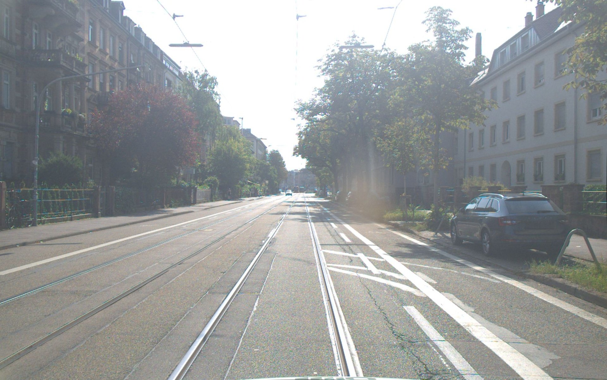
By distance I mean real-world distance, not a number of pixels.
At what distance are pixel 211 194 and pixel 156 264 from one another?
50613 mm

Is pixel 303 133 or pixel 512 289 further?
pixel 303 133

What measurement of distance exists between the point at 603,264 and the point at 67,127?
30543 mm

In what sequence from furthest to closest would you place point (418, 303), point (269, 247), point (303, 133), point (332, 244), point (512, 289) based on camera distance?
1. point (303, 133)
2. point (332, 244)
3. point (269, 247)
4. point (512, 289)
5. point (418, 303)

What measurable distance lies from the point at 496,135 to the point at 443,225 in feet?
76.6

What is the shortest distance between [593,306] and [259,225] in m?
17.0

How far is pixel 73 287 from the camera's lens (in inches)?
319

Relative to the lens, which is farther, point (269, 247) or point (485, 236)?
point (269, 247)

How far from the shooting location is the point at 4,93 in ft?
93.4

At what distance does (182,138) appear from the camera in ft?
121

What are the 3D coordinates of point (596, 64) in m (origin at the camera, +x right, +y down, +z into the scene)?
(5.09, -2.06, 9.02)

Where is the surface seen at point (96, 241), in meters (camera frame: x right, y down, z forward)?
(-6.47, 1.58, 15.59)

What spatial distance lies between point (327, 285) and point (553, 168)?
90.1 ft

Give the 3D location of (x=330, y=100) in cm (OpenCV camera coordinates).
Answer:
(189, -696, 4328)

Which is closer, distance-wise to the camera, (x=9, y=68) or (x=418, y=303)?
(x=418, y=303)

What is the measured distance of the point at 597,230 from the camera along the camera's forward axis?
16.2 meters

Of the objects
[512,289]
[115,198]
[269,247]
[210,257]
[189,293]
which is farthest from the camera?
[115,198]

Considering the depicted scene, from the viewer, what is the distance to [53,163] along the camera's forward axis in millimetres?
27934

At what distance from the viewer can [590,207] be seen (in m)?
17.6

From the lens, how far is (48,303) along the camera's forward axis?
23.1 feet

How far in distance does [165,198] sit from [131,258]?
28163mm

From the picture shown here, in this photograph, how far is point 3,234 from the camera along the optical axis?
17178 mm

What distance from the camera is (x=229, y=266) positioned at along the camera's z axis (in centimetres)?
1032
